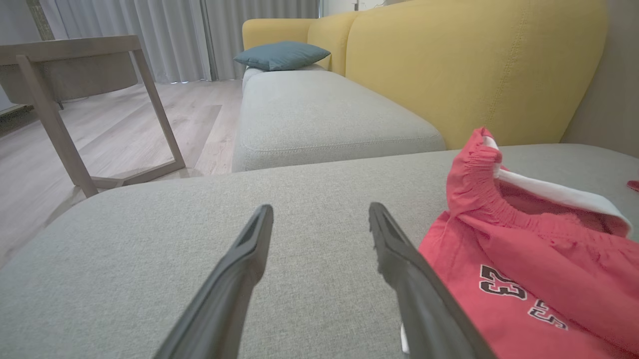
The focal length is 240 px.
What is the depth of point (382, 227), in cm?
9.1
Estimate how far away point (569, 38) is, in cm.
49.5
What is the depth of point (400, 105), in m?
0.915
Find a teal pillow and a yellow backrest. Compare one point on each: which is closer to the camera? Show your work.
Teal pillow: at (287, 55), depth: about 150.5 cm
Yellow backrest: at (484, 63), depth: about 56.1 cm
Depths: 56.1 < 150.5
Closer: yellow backrest
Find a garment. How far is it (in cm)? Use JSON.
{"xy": [531, 255], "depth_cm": 17.0}
